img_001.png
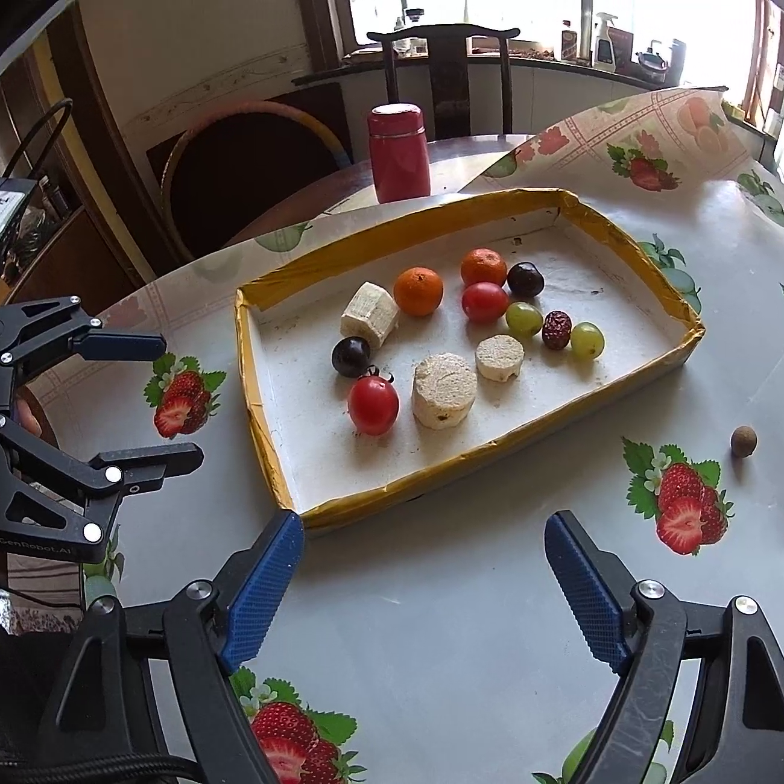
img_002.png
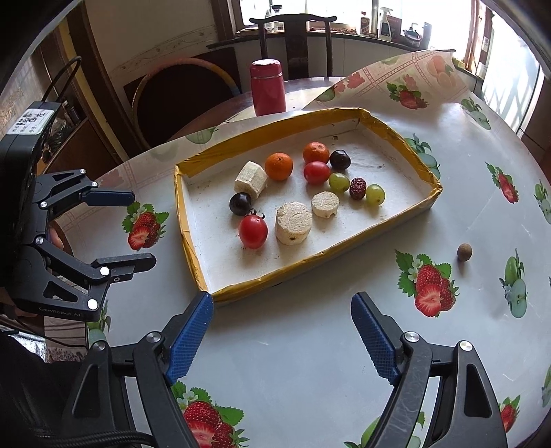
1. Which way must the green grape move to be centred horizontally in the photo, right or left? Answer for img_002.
left
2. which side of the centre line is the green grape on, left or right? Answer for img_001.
right
